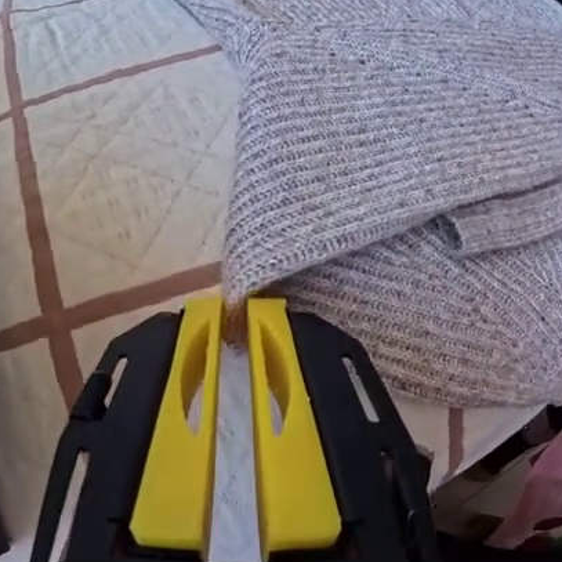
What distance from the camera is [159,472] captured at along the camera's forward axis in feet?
0.219

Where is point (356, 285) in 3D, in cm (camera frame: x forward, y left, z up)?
(20.3, -4.0, -0.2)

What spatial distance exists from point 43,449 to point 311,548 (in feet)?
0.556

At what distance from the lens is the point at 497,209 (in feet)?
0.757

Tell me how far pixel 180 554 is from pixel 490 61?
37.2cm

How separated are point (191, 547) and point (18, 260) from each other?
0.695 ft

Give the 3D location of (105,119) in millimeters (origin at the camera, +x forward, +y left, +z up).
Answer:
(257, 127, 124)

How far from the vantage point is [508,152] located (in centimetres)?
23.5

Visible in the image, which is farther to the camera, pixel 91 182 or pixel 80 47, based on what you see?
pixel 80 47

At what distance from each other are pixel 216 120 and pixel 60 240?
0.449 feet

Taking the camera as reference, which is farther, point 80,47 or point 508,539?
point 508,539

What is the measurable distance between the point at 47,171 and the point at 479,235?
0.283 meters

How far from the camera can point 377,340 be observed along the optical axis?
0.202m

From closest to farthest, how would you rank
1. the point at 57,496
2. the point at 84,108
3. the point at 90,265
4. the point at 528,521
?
the point at 57,496
the point at 90,265
the point at 84,108
the point at 528,521

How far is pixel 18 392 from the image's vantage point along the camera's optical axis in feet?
0.560

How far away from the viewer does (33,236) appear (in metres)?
0.207

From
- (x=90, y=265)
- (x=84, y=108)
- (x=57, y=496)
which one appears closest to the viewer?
(x=57, y=496)

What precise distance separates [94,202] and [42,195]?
0.134 feet

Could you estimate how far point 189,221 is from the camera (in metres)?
0.223

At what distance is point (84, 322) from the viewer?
190 mm

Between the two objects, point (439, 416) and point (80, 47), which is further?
point (80, 47)

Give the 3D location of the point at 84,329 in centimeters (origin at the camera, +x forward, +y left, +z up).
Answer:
(18.8, 10.5, -2.5)

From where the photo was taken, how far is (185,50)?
11.95 inches
